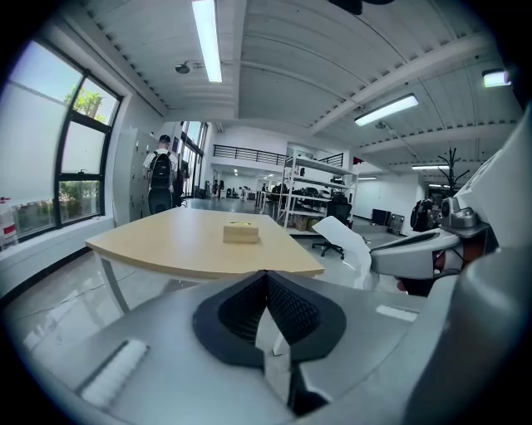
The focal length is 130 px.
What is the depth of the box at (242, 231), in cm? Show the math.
True span ~ 15.6 cm
Endpoints: (224, 231), (259, 232)
Apparent span = sqrt((259 - 224)**2 + (232 - 231)**2) = 35 px
Depth = focal length * true span / apparent span = 130 * 15.6 / 35 = 57.9 cm
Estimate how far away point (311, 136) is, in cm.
290.5
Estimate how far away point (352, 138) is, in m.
2.726
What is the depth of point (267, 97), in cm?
188.7
